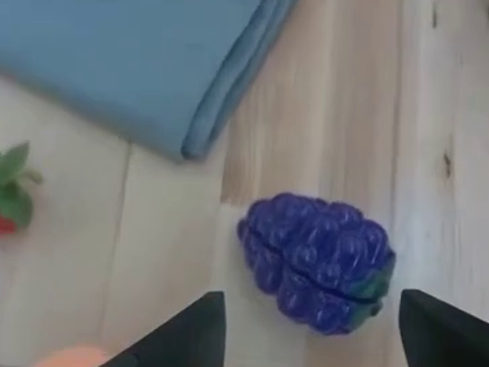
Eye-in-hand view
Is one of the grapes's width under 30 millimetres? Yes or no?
no
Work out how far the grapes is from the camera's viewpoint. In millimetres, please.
approx. 150 millimetres
